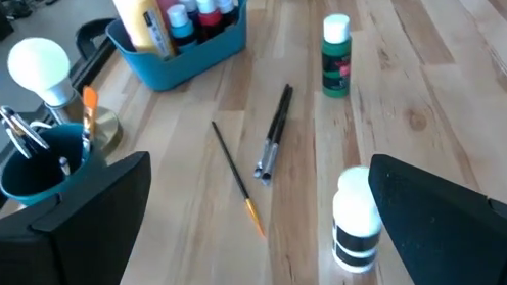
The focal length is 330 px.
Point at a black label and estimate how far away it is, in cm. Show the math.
Position in the image: (356, 240)
Edge pixels: (334, 234), (375, 245)
Size in pixels = sqrt((375 - 334)**2 + (245 - 234)**2) = 42 px
Physical size ~ 2.9 cm
Depth = focal length * physical size / size in pixels = 330 * 2.9 / 42 = 22.8 cm
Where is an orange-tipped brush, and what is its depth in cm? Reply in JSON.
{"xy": [89, 106], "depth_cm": 24.4}
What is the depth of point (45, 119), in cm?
47.3
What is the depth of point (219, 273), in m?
0.283
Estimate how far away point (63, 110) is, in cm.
38.1
